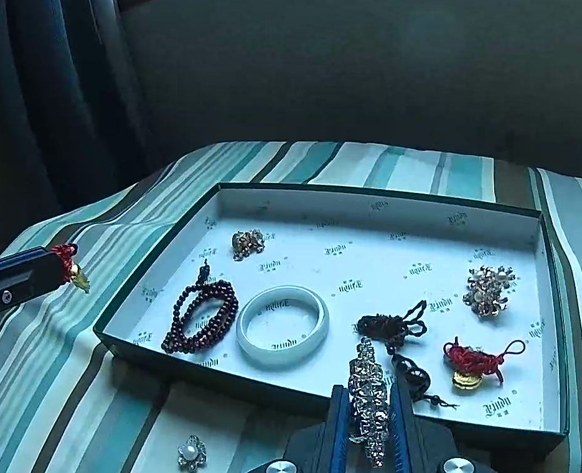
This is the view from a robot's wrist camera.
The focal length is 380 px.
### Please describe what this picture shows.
The picture shows a gripper holding a sparkling silver-coloured ornament over a shallow open box of jewellery and knotted cords on striped fabric, while another dark gripper at the left holds a red and gold item.

### delta depth the point at 427,76 vs the pearl brooch at 193,452?
17.7 inches

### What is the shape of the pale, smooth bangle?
The pale, smooth bangle is a round ring with an open centre.

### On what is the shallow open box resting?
The shallow open box is resting on a striped fabric surface.

